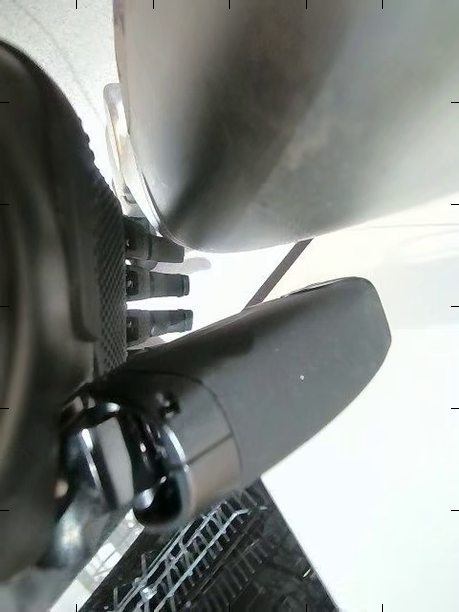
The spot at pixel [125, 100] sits 97mm from the camera.
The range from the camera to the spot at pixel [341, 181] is 74mm.
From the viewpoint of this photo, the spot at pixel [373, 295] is 87mm away.
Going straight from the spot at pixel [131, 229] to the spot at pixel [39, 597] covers 110mm.
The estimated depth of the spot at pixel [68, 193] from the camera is 49mm.
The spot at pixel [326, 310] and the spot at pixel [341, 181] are 33mm apart.
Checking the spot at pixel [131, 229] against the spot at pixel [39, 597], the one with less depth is the spot at pixel [39, 597].
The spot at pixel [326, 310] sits 74mm from the camera.
